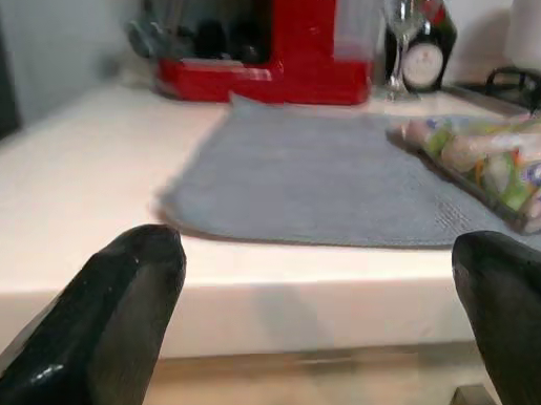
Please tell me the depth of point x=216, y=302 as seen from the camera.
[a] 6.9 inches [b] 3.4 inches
[a] 6.9 inches
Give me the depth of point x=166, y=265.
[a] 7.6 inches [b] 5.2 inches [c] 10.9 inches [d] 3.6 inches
[d] 3.6 inches
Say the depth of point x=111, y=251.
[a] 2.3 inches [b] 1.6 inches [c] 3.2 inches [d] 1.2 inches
[c] 3.2 inches
